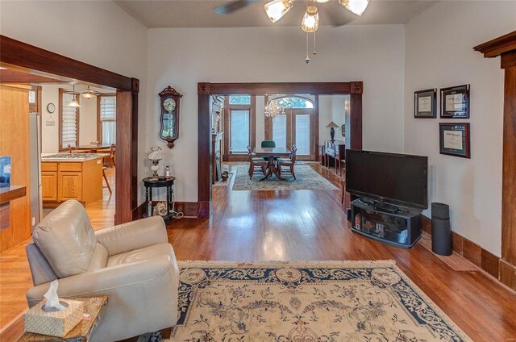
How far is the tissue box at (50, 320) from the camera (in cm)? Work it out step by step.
Opposite edges: (24, 314), (81, 320)
Real span ~ 26.5 cm
Span in the image = sqrt((81 - 24)**2 + (320 - 314)**2) = 57 px
Focal length ~ 310 px
Distance = focal length * real span / span in the image = 310 * 26.5 / 57 = 144.1 cm
